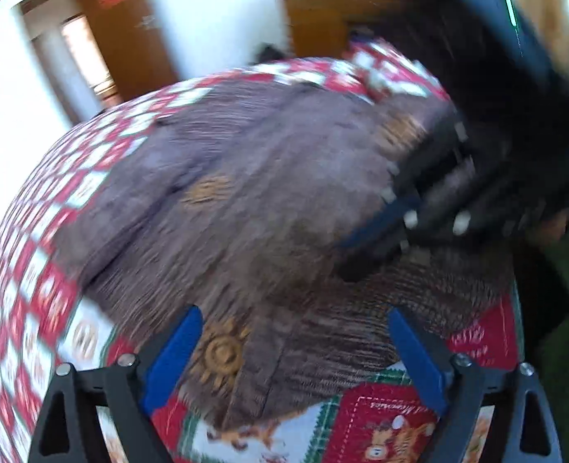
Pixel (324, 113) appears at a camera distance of 30.4 centimetres.
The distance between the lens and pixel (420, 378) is 7.1 centimetres.
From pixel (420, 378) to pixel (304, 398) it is 8.4 centimetres.
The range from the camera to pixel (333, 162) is 24.4 centimetres.
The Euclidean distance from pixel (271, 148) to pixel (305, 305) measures 18.3 centimetres.
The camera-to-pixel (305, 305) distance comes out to 16.4 centimetres.
